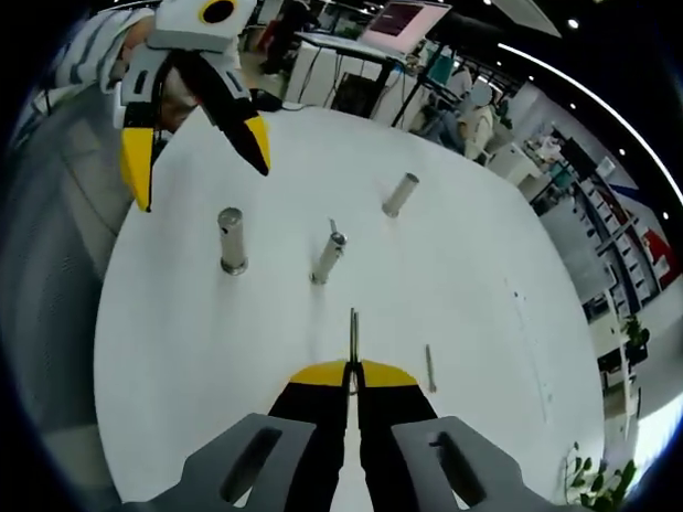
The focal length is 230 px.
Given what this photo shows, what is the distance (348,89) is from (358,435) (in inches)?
98.76

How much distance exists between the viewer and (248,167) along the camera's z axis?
0.922ft

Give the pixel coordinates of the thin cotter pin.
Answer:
(352, 332)

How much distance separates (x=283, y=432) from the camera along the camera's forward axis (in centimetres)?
5.0

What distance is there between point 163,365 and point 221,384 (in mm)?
52

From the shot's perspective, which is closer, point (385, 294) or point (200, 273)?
point (200, 273)

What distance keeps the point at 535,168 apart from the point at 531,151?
44.40 inches

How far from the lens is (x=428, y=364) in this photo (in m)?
0.209

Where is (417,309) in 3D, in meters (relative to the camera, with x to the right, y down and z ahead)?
(0.084, 0.059, 0.244)

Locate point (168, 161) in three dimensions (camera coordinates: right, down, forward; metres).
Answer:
(-0.241, -0.132, 0.240)

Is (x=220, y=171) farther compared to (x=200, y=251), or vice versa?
(x=220, y=171)

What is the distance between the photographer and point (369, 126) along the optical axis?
48.7 cm

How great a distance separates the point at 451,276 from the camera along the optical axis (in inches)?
11.62

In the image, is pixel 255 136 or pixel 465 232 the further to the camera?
pixel 465 232

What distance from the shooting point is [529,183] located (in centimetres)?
253.5

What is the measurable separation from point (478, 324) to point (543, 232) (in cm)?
71.7

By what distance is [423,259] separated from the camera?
0.291 m

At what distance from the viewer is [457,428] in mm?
47
